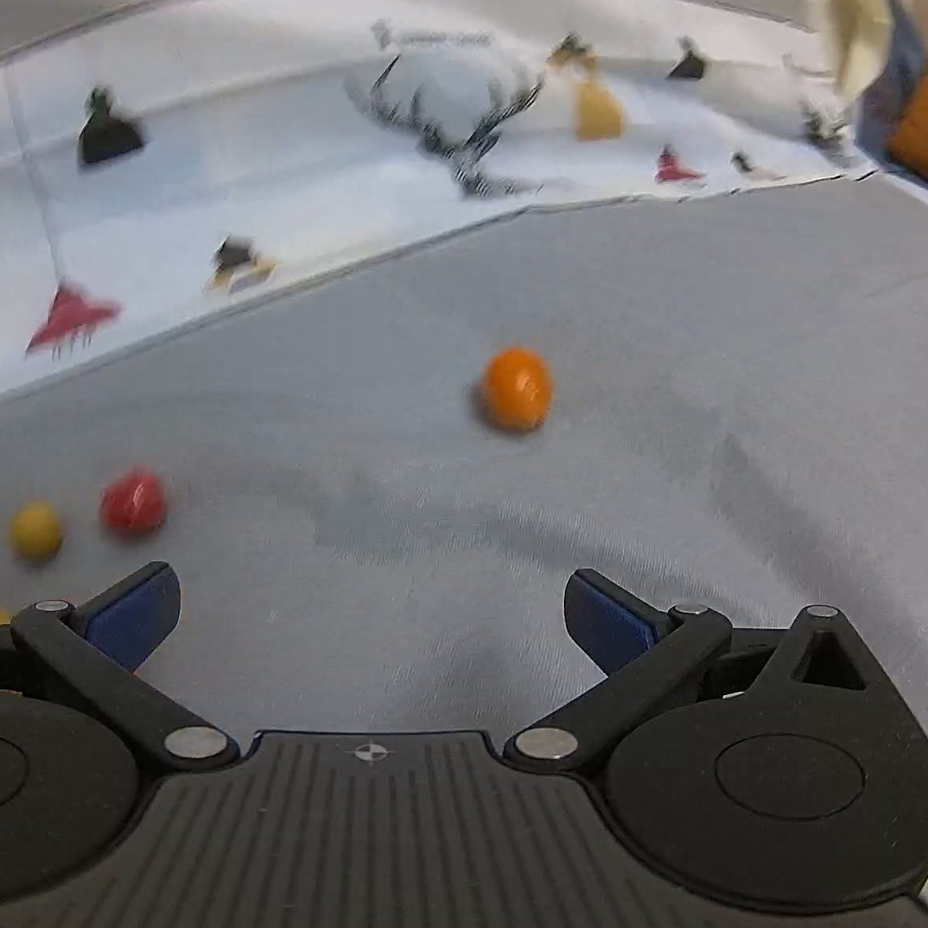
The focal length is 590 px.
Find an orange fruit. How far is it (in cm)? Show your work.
Pixel: (518, 380)
Edges: (482, 378), (550, 401)
Span in the image = √((550 − 482)² + (401 − 378)²) = 72 px
Actual span ≈ 3.5 cm
Distance from the camera = focal length × actual span / span in the image = 590 × 3.5 / 72 = 28.7 cm
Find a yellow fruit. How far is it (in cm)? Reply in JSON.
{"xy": [36, 534], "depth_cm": 23.9}
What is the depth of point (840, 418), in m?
0.250
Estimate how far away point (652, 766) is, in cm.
5.0
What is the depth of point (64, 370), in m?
0.362
